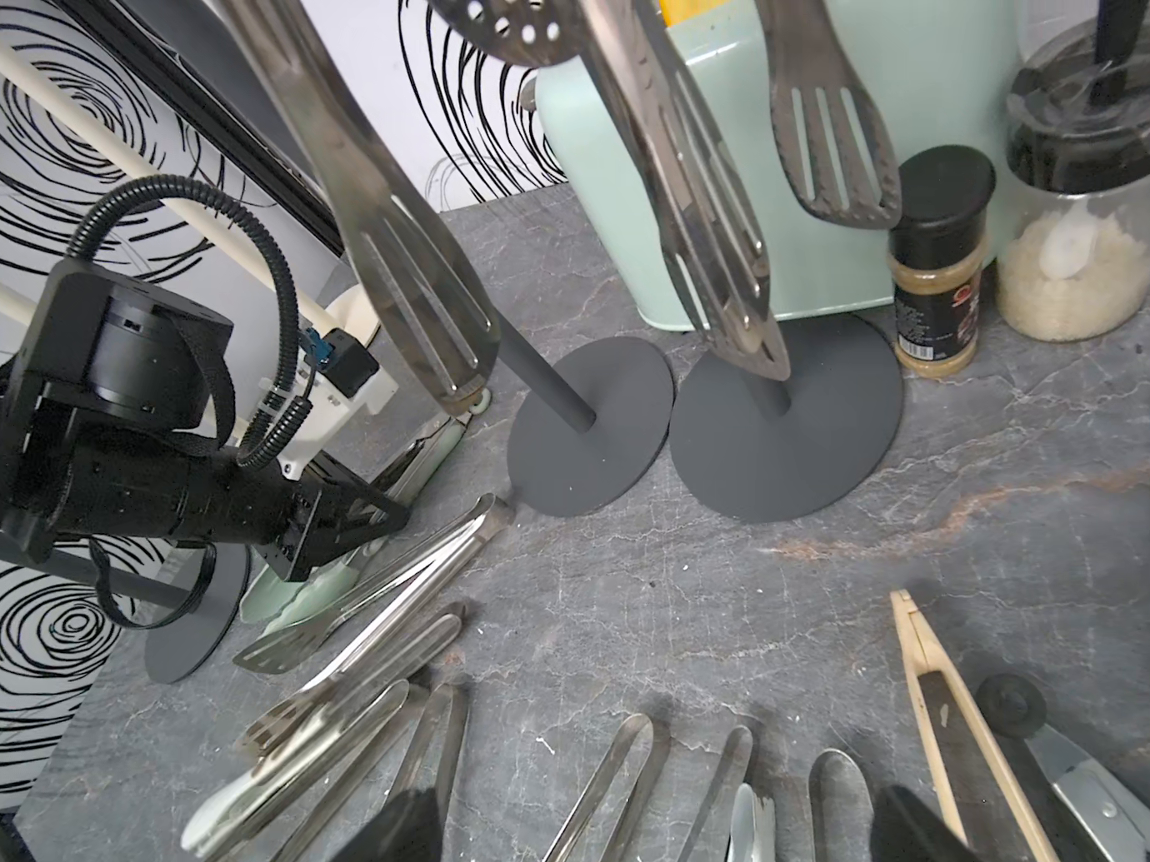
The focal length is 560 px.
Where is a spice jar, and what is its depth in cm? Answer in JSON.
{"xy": [949, 178], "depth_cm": 22.2}
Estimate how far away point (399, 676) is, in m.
0.389
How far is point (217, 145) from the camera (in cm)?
68.3
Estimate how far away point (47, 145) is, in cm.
57.0
